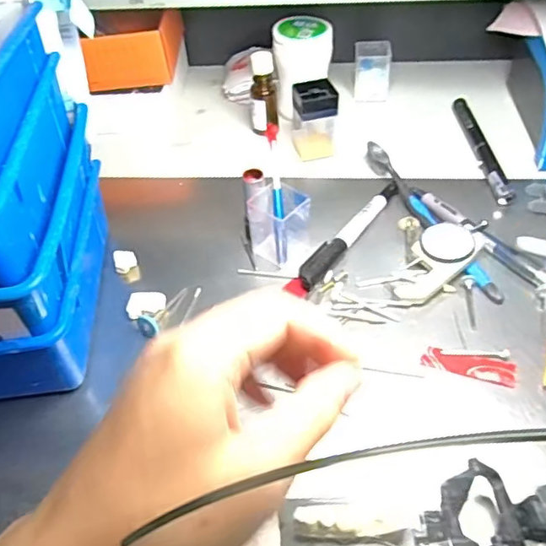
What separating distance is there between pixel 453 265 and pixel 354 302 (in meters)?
0.075

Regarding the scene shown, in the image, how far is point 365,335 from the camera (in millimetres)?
362

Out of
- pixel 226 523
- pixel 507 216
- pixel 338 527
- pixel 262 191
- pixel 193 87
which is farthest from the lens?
pixel 193 87

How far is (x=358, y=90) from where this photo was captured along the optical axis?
556 millimetres

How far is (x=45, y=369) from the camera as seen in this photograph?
30.9cm

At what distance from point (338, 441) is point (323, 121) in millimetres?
317

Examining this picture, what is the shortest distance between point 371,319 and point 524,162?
24.0cm

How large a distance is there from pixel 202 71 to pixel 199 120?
0.103 metres

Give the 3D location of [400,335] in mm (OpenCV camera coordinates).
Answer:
(84, 41, 362)

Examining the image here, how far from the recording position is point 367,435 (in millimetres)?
309

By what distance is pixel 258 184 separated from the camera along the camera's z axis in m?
0.393

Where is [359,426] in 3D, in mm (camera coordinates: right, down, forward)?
(50, 88, 313)

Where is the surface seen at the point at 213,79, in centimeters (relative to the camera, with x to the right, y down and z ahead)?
(-6.7, -21.5, 61.2)

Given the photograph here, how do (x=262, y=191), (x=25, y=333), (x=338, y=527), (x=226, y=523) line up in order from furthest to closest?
(x=262, y=191), (x=25, y=333), (x=338, y=527), (x=226, y=523)

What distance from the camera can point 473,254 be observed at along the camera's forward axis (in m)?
0.392

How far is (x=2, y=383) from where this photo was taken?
0.318m

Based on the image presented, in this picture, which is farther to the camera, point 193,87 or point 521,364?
point 193,87

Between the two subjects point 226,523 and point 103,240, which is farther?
point 103,240

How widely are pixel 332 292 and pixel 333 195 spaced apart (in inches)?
11.28

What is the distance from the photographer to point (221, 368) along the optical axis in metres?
0.191

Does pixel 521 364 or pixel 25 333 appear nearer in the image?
pixel 25 333

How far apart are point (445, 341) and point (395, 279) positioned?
6.0 centimetres

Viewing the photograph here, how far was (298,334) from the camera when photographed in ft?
0.705
